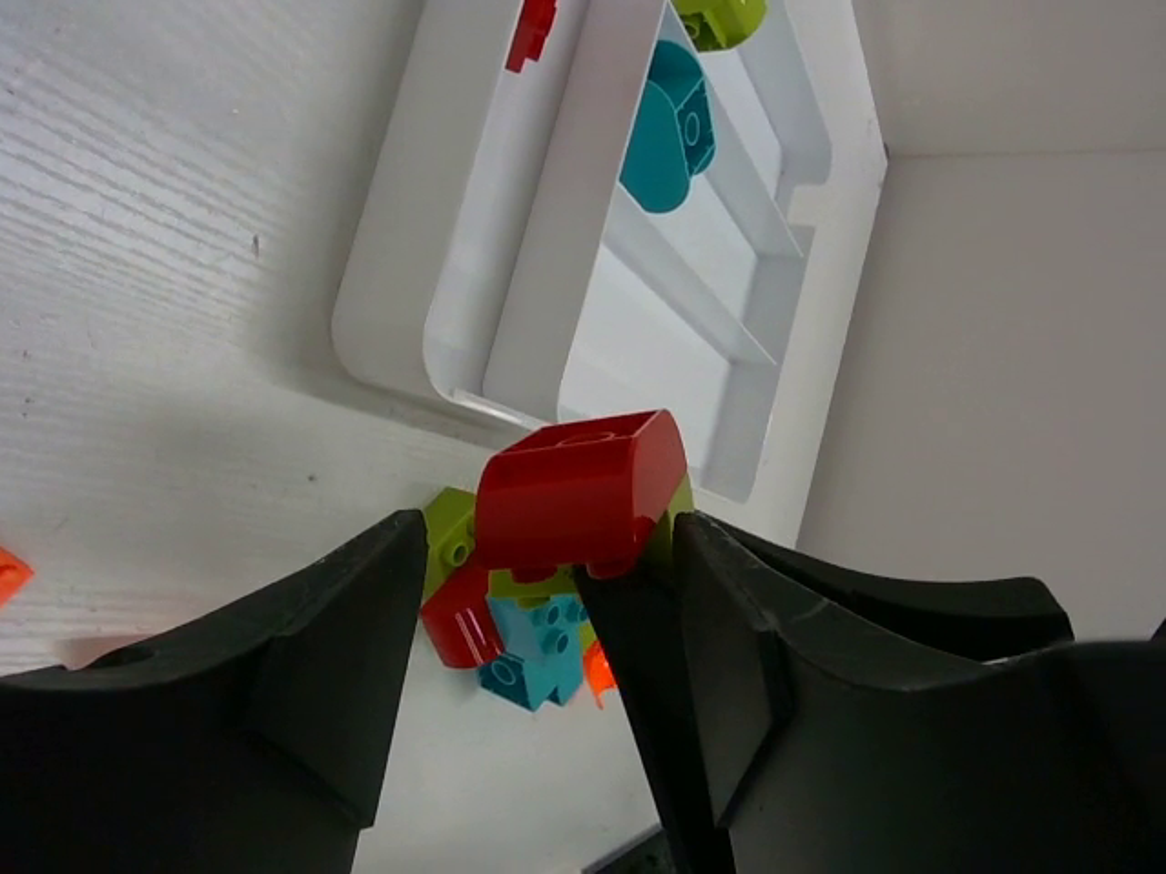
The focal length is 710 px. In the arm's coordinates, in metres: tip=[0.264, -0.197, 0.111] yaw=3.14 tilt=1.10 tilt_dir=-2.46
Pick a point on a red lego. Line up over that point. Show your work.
Red lego: pixel (580, 492)
Where the gripper would land: (543, 520)
Offset right in the picture ≈ 0.003 m
Offset up in the picture ≈ 0.007 m
Picture right, in the arm's axes = (cos(yaw), sin(yaw)) = (cos(3.14), sin(3.14)) = (-1.000, 0.002)
Picture up, in the arm's axes = (-sin(yaw), cos(yaw)) = (-0.002, -1.000)
Move = offset right · picture right + offset up · picture up = 0.003 · (-1.000, 0.002) + 0.007 · (-0.002, -1.000) = (-0.003, -0.007) m
New position = tip + move = (0.264, -0.197) + (-0.003, -0.007) = (0.261, -0.204) m
Length of the move = √((-0.003)² + (-0.007)²) = 0.008 m
Lined up before moving (within 0.02 m)? 0.008 < 0.02, so yes
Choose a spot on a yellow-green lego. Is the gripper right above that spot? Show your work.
Yellow-green lego: pixel (450, 510)
Where the gripper would land: (543, 520)
Offset right in the picture ≈ 0.071 m, after correcting for the viewing angle (in raw pixels, the point is left of the landing spot)
Offset up in the picture ≈ -0.043 m
Picture right, in the arm's axes = (cos(yaw), sin(yaw)) = (cos(3.14), sin(3.14)) = (-1.000, 0.002)
Picture up, in the arm's axes = (-sin(yaw), cos(yaw)) = (-0.002, -1.000)
Move = offset right · picture right + offset up · picture up = 0.071 · (-1.000, 0.002) + (-0.043) · (-0.002, -1.000) = (-0.071, 0.043) m
New position = tip + move = (0.264, -0.197) + (-0.071, 0.043) = (0.193, -0.154) m
Length of the move = √((-0.071)² + 0.043²) = 0.083 m
Lined up (within 0.02 m)? 0.083 ≥ 0.02, so no
